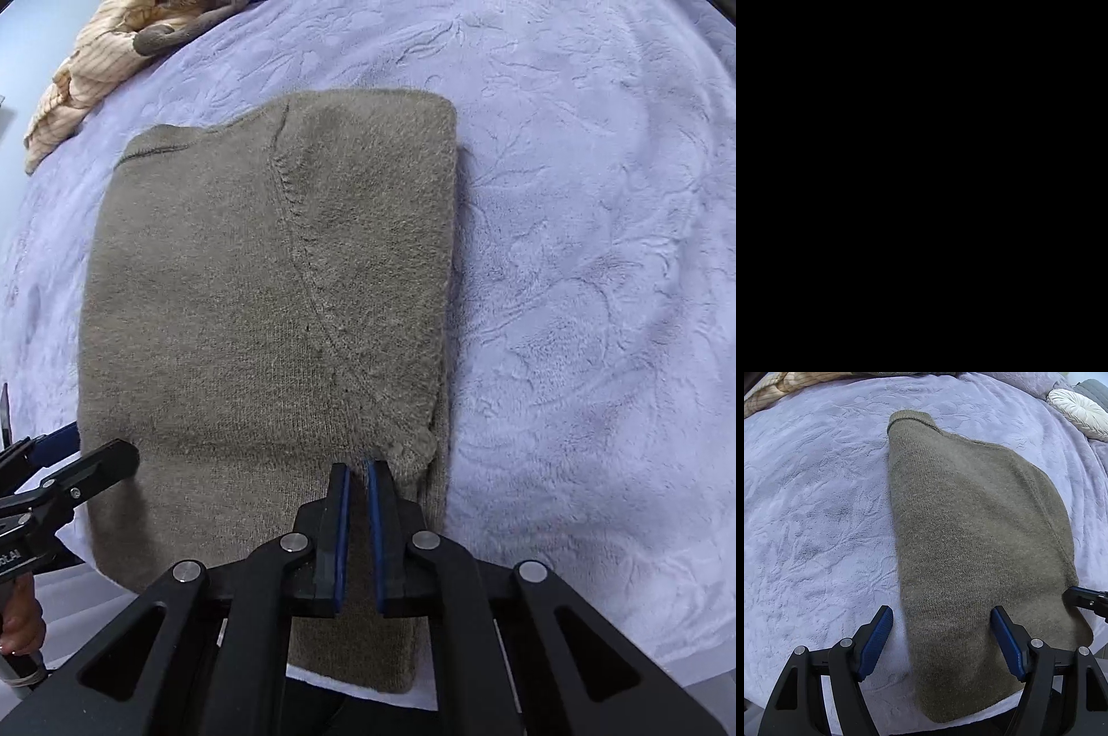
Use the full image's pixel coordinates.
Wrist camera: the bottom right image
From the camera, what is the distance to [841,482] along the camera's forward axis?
0.164 meters

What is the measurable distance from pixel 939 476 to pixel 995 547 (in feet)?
0.227

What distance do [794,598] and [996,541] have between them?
18.6 cm

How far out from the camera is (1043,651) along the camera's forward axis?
5.7 cm

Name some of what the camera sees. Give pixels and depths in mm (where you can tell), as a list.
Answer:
- olive knitted sweater (967, 539): 116 mm
- lilac bed cover (800, 512): 146 mm
- round white cushion (1083, 413)

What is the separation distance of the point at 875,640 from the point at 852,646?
1.7 cm

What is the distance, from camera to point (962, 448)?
0.166 metres

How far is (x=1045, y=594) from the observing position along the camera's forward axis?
13.4 cm

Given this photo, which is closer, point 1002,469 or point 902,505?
point 902,505

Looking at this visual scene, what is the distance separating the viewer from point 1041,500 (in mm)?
160

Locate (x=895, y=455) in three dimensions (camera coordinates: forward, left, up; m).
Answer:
(0.135, 0.028, 0.088)

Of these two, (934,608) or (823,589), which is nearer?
(934,608)

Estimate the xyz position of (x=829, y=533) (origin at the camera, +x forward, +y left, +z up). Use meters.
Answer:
(0.147, 0.093, 0.020)

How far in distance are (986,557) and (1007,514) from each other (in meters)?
0.054

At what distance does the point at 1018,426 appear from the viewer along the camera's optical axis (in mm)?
254

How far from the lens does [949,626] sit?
10.1 centimetres

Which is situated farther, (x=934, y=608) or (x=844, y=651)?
(x=934, y=608)

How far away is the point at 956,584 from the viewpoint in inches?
4.23
